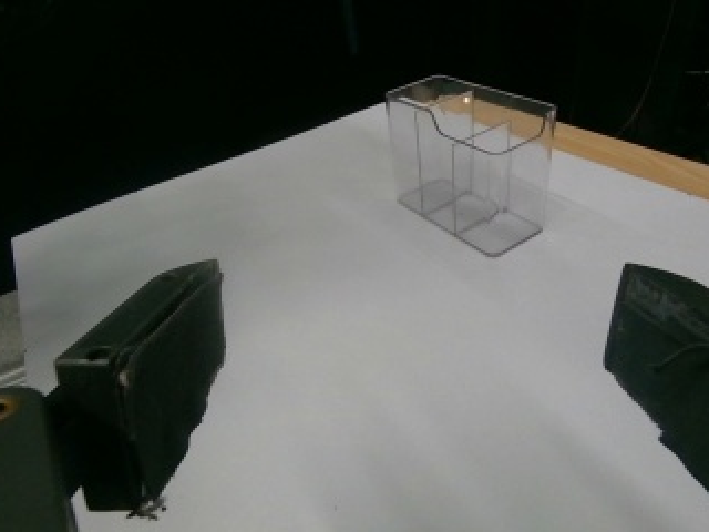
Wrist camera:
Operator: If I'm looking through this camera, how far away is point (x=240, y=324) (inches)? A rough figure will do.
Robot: 14
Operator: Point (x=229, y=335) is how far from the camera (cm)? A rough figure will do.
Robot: 34
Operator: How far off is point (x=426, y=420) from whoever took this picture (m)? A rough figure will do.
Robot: 0.26
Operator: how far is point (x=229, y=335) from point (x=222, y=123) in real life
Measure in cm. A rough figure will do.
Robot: 95
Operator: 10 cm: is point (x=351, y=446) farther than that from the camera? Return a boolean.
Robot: True
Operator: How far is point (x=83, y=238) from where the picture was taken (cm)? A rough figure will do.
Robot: 48
